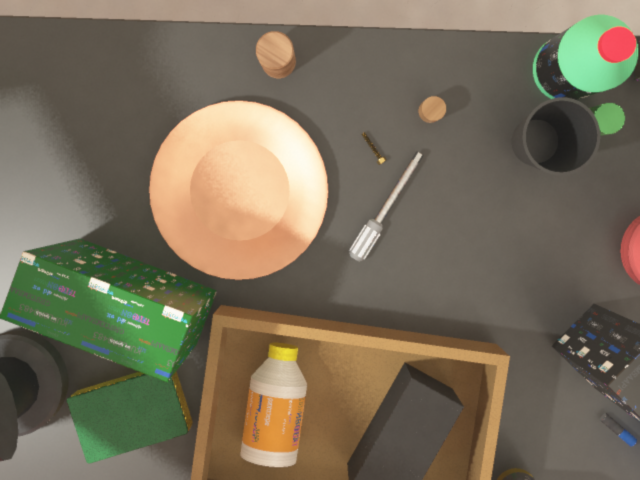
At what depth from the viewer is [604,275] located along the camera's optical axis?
104.8cm

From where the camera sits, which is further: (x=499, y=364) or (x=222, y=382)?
(x=222, y=382)

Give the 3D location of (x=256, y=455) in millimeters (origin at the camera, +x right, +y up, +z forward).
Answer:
(-65, -221, 1000)

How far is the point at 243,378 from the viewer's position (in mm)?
1053

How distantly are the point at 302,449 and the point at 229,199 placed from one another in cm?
28.1

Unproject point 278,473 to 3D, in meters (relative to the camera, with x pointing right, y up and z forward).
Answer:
(-0.045, -0.253, 1.059)

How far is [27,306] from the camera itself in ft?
2.788

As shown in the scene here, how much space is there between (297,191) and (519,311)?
271mm

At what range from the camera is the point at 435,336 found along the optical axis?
41.08 inches

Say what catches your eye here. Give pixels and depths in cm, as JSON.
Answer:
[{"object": "cylinder", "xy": [276, 54], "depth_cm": 94.9}, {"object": "bottle", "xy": [275, 409], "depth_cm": 99.5}]

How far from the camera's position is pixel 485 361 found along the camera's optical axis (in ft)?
3.210

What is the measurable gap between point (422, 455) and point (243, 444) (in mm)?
187

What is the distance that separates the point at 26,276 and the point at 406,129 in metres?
0.424

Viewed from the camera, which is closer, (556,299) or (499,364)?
(499,364)

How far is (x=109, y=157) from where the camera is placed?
1042mm

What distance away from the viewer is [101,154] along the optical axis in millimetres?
1042

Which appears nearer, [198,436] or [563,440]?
[198,436]

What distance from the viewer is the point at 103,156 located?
41.03 inches
